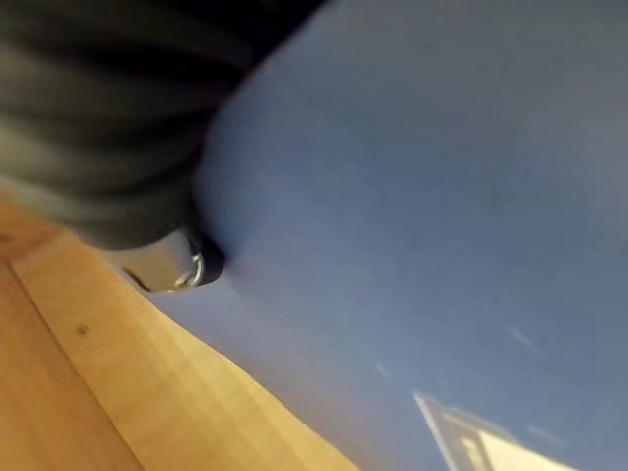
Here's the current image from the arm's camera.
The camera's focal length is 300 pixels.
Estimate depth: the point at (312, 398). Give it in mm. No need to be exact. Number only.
116
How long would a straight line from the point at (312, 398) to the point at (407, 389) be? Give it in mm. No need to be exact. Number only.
49
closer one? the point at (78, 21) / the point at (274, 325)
point at (78, 21)
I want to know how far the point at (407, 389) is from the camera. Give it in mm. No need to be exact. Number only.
80
